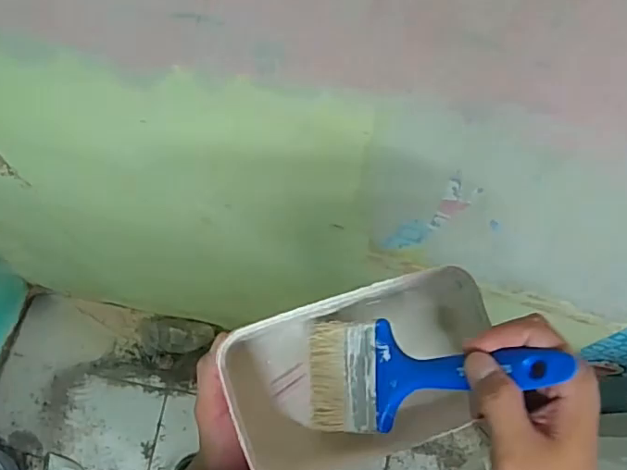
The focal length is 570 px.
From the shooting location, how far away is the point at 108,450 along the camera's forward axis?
4.480 ft

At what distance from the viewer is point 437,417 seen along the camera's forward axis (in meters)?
0.392

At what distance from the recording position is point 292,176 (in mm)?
694

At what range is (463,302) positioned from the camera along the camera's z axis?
0.399 meters

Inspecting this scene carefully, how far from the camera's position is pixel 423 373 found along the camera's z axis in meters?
0.349

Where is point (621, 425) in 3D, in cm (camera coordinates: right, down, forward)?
(50.5, 27.6, 78.6)

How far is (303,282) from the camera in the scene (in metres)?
1.047

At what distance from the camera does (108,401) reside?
55.75 inches

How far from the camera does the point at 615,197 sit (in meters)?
0.535

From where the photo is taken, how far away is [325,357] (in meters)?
0.396
